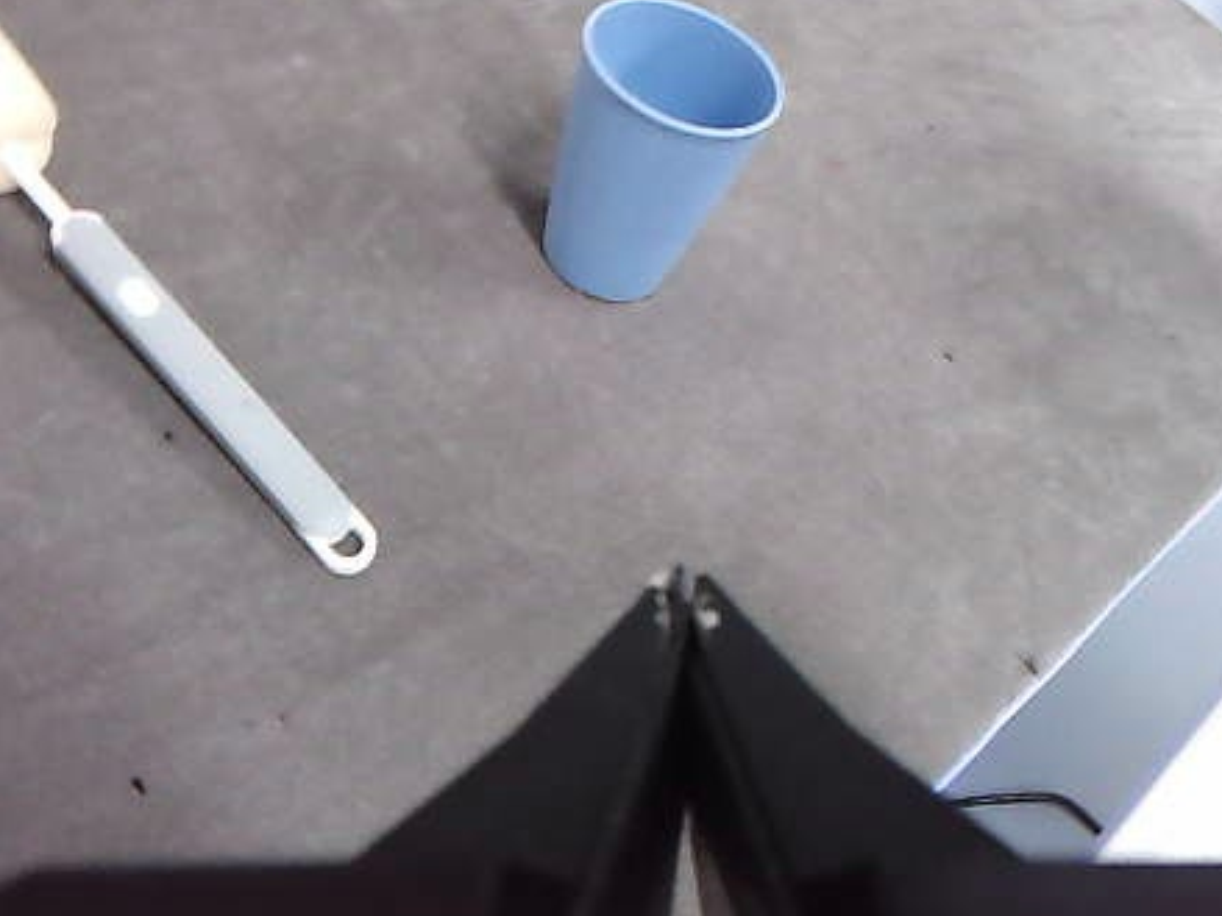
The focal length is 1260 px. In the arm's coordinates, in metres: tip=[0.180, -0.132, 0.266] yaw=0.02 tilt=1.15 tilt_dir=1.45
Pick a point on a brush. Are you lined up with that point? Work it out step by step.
Brush: pixel (107, 265)
Spot straight below the gripper: below the image
Offset right in the image ≈ -0.136 m
Offset up in the image ≈ 0.259 m
Image right, in the arm's axes = (cos(yaw), sin(yaw)) = (cos(0.02), sin(0.02)) = (1.000, 0.020)
Image up, in the arm's axes = (-sin(yaw), cos(yaw)) = (-0.020, 1.000)
Move = offset right × image right + offset up × image up = -0.136 × (1.000, 0.020) + 0.259 × (-0.020, 1.000) = (-0.141, 0.256) m
New position = tip + move = (0.180, -0.132) + (-0.141, 0.256) = (0.039, 0.124) m
Length of the move = √((-0.141)² + 0.256²) = 0.292 m
Lined up (within 0.02 m)? 0.292 ≥ 0.02, so no
